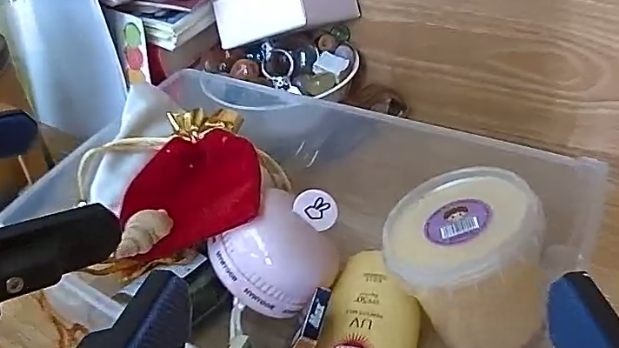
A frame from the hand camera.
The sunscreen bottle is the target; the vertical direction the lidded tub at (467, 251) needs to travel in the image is down.
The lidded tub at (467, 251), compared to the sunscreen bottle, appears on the right side in the image.
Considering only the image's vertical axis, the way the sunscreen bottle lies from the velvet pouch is down.
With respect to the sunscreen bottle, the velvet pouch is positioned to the left in the frame.
